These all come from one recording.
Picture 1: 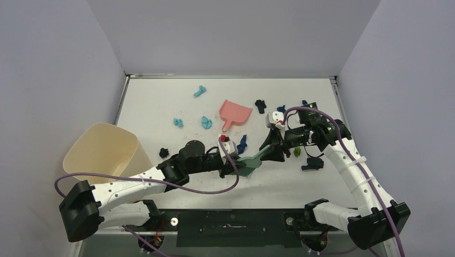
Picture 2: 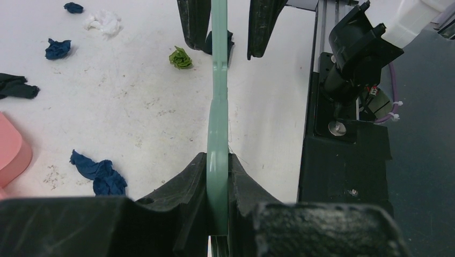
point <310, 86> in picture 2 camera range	0.435 m
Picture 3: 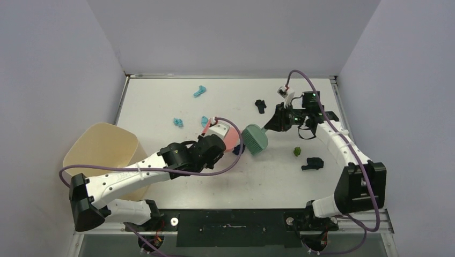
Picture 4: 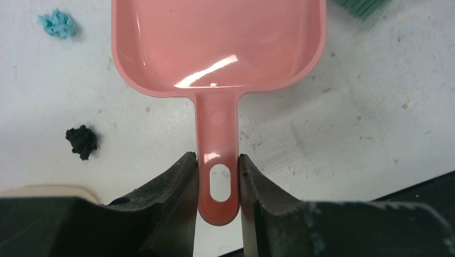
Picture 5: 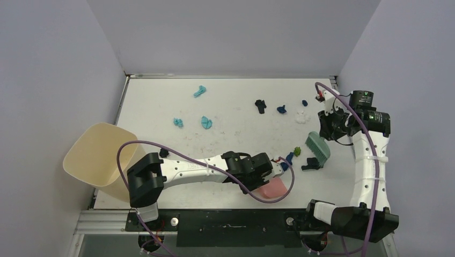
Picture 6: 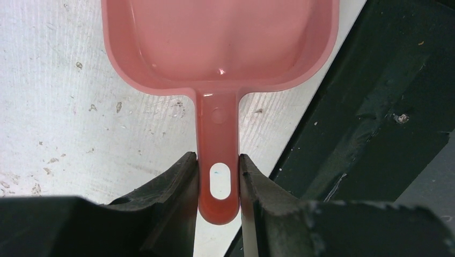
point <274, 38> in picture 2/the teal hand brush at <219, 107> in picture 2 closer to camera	the teal hand brush at <219, 107> in picture 2
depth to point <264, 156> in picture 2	0.364 m
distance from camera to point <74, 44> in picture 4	0.341 m
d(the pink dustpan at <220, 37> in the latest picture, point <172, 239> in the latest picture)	0.145 m
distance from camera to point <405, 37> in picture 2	0.282 m
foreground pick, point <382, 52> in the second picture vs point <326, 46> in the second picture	point <382, 52> in the second picture
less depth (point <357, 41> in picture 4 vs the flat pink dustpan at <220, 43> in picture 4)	the flat pink dustpan at <220, 43> in picture 4
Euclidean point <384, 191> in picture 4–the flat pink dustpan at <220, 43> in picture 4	0.283 m
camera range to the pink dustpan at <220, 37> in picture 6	0.173 m
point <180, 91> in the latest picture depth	0.140 m
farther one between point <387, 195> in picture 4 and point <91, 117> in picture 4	point <91, 117> in picture 4
